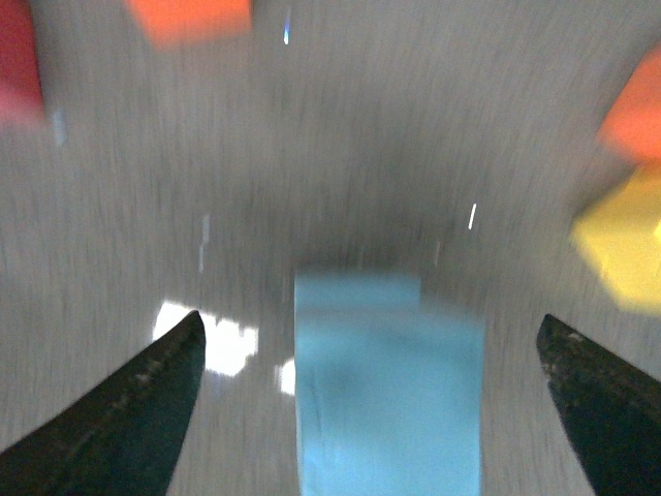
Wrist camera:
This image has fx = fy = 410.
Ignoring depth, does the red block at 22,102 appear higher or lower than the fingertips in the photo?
higher
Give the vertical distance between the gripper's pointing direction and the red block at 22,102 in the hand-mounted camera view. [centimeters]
up by 2.8 cm
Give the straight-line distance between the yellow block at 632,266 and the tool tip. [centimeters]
20.2 cm
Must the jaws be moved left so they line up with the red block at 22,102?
yes
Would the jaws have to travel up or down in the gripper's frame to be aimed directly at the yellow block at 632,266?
down
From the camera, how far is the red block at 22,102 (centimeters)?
21.8 cm
